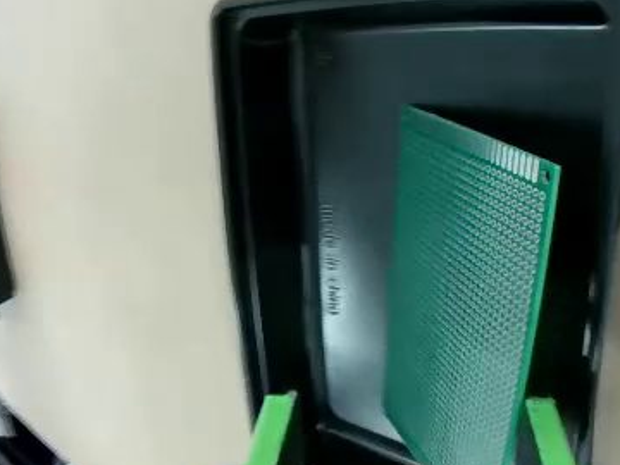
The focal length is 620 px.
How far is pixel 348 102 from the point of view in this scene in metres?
0.207

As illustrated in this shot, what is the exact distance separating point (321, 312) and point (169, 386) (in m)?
0.156

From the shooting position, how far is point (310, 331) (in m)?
0.244

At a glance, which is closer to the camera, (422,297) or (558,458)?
(558,458)

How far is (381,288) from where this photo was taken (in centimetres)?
21.8

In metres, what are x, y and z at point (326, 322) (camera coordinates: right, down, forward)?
(0.006, 0.036, 0.243)

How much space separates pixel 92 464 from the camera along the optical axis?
51.0 cm

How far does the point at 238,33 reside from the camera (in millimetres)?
197

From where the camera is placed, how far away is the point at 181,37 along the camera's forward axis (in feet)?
0.861

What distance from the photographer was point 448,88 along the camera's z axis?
18.0 cm

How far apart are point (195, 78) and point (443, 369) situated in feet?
0.544

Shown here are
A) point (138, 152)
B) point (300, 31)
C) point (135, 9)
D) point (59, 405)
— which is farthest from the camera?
point (59, 405)

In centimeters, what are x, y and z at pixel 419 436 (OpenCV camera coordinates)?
(3.5, 6.8, 19.5)

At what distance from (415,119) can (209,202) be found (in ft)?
0.415

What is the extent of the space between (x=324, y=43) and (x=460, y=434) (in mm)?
136

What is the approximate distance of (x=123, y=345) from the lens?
382 millimetres

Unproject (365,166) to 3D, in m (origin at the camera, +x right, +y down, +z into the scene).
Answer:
(0.019, -0.023, 0.209)

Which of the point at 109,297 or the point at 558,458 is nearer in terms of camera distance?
the point at 558,458

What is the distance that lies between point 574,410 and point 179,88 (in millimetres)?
211

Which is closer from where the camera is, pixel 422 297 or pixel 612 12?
pixel 612 12

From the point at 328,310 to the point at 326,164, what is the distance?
59 millimetres

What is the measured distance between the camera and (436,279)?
6.89 inches

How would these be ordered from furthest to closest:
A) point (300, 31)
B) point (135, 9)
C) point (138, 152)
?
point (138, 152), point (135, 9), point (300, 31)
